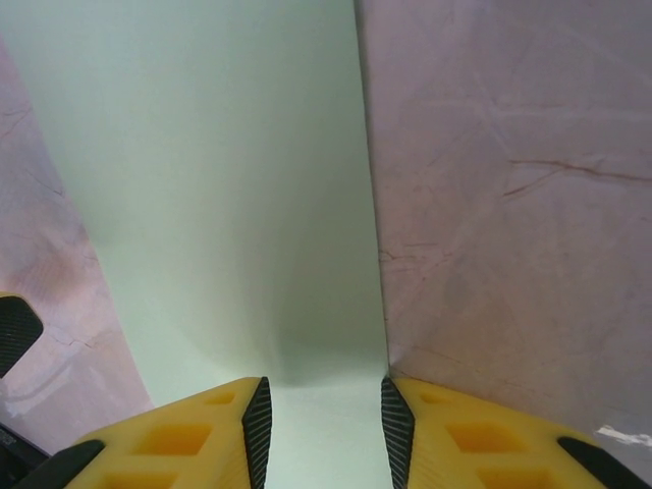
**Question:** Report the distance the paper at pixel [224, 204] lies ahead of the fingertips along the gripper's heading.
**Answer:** Approximately 0.017 m.

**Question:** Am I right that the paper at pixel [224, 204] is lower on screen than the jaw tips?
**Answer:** No.

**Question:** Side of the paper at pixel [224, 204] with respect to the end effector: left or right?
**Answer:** Left.

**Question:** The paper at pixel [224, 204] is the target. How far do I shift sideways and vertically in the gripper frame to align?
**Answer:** Left: 0.023 m; up: 0.041 m.

